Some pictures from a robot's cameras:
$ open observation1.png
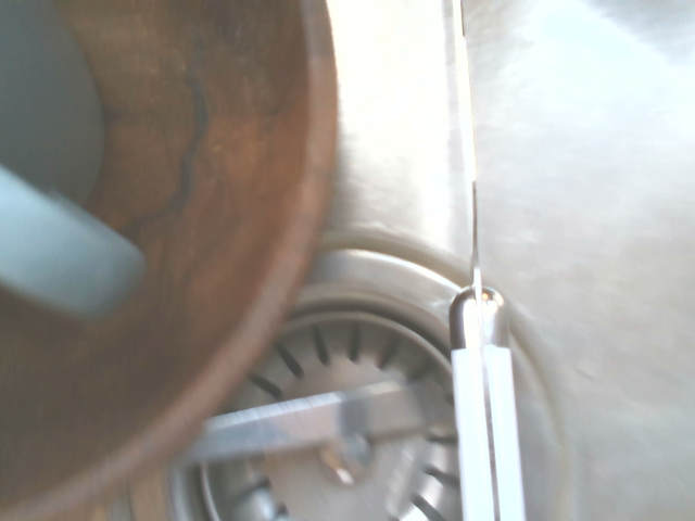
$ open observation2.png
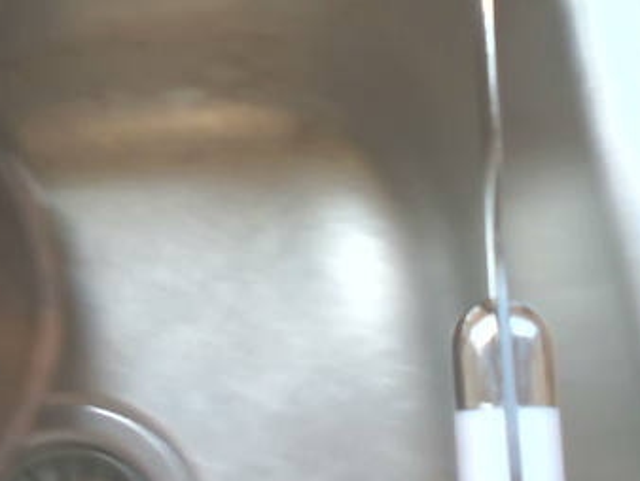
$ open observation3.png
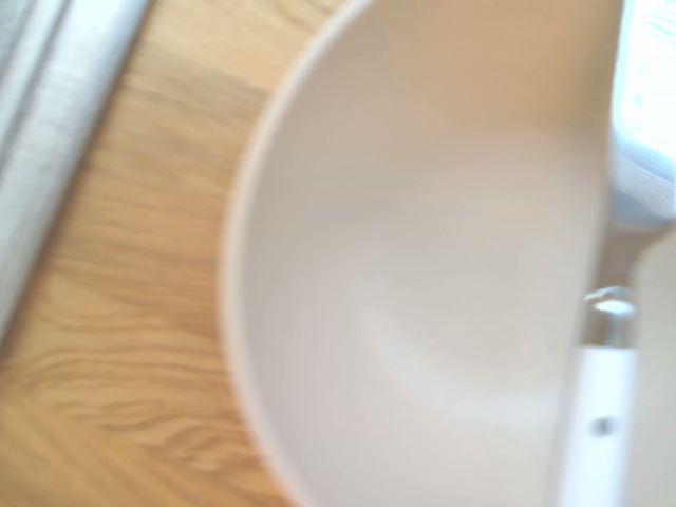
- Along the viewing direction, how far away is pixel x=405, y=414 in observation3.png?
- Maybe 9.6 in.
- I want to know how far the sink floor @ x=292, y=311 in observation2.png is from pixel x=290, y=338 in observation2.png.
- That's roughly 0.4 in.
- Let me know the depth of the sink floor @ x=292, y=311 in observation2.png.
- It's 17.2 in away.
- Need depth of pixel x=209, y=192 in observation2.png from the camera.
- Looks like 17.5 in.
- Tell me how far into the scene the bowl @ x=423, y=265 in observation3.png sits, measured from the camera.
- 10.2 in, roughly.
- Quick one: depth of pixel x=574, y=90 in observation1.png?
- Roughly 6.9 in from the viewpoint.
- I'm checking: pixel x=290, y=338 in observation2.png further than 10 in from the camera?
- yes
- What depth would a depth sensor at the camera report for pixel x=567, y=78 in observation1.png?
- I'd estimate 6.9 in.
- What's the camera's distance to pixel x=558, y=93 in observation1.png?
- That's 6.9 in.
